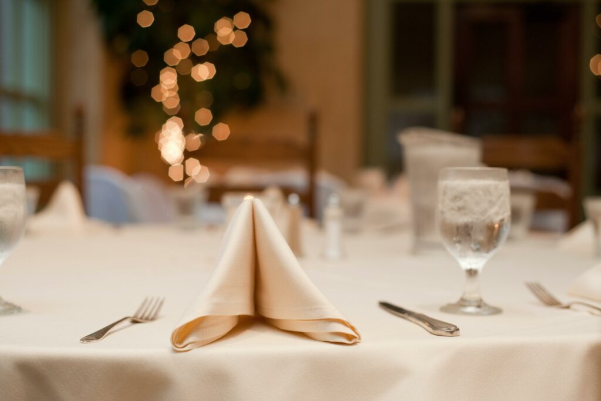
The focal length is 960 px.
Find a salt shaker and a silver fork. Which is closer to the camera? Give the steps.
Salt shaker: at (333, 228), depth ≈ 154.2 cm
Silver fork: at (137, 317), depth ≈ 100.8 cm
Depths: 100.8 < 154.2
Answer: silver fork
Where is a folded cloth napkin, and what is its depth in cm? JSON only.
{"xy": [259, 289], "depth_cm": 101.0}
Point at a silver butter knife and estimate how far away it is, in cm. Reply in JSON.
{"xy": [423, 320], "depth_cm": 100.0}
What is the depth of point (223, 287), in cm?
96.2
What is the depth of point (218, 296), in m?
0.95
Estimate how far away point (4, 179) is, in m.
1.04
